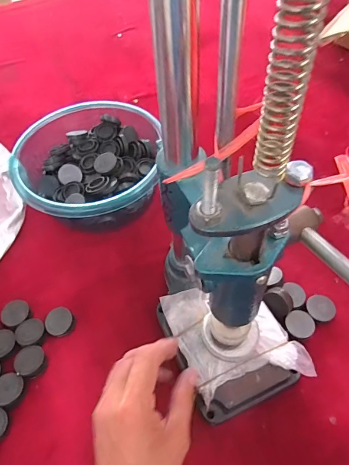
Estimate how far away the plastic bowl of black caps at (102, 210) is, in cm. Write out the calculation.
Opposite edges: (8, 171), (156, 171)
Actual size ≈ 21.9 cm
Size in pixels = 156 - 8 = 148 px
Focal length ≈ 360 px
Distance from the camera = focal length × actual size / size in pixels = 360 × 21.9 / 148 = 53.3 cm
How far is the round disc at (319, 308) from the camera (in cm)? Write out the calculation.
Opposite edges: (306, 308), (336, 308)
Actual size ≈ 3.5 cm
Size in pixels = 336 - 306 = 30 px
Distance from the camera = focal length × actual size / size in pixels = 360 × 3.5 / 30 = 42.0 cm
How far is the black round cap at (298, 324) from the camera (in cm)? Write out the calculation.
Opposite edges: (284, 324), (315, 324)
Actual size ≈ 3.6 cm
Size in pixels = 315 - 284 = 31 px
Distance from the camera = focal length × actual size / size in pixels = 360 × 3.6 / 31 = 41.8 cm
